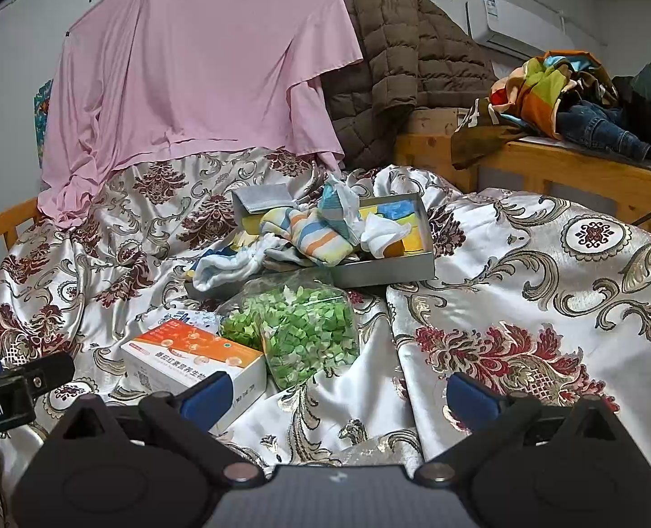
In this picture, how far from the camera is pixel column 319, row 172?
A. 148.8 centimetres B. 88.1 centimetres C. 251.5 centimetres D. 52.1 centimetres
B
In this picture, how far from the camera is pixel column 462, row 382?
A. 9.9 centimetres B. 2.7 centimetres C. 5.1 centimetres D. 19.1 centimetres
A
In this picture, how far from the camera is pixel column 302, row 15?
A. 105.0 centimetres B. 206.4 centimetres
A
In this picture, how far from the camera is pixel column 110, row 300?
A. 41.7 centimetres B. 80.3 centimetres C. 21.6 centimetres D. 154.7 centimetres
A
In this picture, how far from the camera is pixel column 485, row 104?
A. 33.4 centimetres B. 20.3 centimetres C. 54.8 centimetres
C
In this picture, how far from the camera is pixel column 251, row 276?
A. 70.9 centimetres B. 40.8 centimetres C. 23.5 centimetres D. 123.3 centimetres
B
